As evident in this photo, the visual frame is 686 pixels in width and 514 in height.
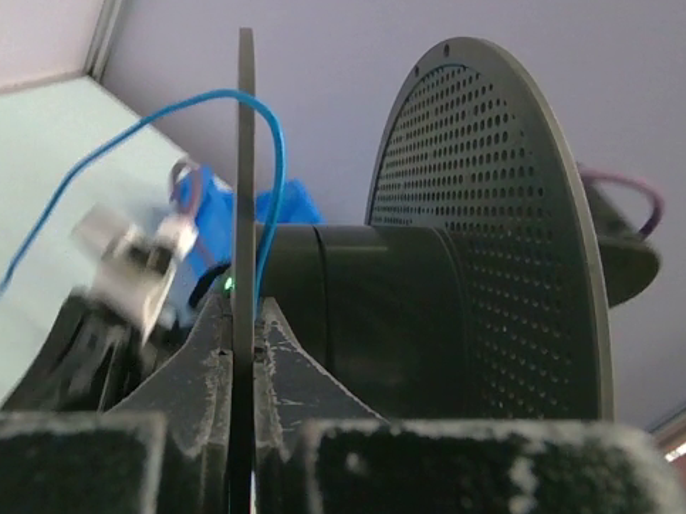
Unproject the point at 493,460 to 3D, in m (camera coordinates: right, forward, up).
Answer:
(0.008, 0.035, -0.011)

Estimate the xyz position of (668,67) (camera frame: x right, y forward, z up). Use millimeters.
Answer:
(361, 735, 215)

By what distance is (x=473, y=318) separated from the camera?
0.161m

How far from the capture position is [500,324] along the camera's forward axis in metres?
0.148

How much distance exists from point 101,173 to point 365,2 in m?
0.429

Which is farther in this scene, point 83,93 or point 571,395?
point 83,93

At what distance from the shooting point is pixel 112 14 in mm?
943

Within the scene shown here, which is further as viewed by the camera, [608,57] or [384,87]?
[384,87]

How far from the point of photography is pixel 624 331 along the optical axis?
34.64 inches

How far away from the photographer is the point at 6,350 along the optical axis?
54.5cm

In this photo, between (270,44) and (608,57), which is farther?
(270,44)

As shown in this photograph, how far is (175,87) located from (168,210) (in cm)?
26.9

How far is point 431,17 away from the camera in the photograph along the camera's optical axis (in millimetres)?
802

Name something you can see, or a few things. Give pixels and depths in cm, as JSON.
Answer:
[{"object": "dark spool", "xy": [485, 244], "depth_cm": 15.7}]

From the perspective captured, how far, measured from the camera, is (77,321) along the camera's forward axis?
352mm

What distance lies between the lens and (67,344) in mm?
349

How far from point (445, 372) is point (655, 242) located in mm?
745

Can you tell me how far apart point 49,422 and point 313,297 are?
135 millimetres
